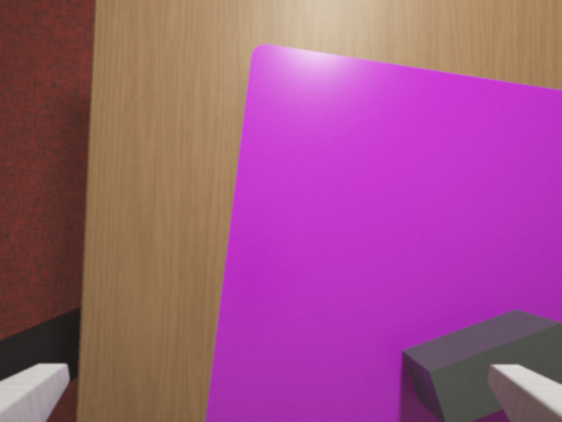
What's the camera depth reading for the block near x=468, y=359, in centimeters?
19.8 centimetres
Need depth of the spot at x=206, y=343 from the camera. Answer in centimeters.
22.2 centimetres
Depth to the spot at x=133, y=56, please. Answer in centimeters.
23.0 centimetres
